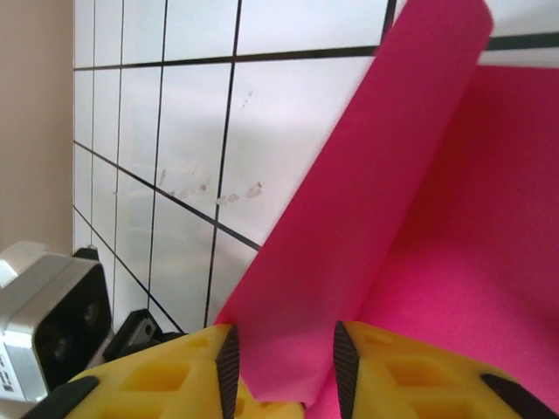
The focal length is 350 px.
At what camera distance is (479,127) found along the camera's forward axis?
0.105 metres

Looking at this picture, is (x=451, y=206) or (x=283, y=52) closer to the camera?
(x=451, y=206)

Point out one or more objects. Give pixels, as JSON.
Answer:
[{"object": "paper", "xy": [384, 201]}]

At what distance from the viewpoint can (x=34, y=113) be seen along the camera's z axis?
0.507 meters

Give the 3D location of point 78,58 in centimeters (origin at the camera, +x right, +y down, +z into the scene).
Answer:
(-27.4, -21.0, 46.5)

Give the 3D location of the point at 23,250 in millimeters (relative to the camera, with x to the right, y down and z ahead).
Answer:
(-105, 15, 140)

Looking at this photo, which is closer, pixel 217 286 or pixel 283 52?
pixel 283 52

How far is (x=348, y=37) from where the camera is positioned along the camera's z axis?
140 mm

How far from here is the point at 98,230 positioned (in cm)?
43.7

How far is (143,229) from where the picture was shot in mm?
319

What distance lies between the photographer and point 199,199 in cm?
23.8

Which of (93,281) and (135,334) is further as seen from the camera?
(135,334)

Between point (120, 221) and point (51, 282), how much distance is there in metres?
0.254

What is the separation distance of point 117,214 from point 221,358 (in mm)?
342

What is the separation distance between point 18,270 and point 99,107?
330 mm

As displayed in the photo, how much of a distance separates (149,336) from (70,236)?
478 millimetres

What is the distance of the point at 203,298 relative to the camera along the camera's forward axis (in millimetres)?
243

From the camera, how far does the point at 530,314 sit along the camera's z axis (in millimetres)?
98
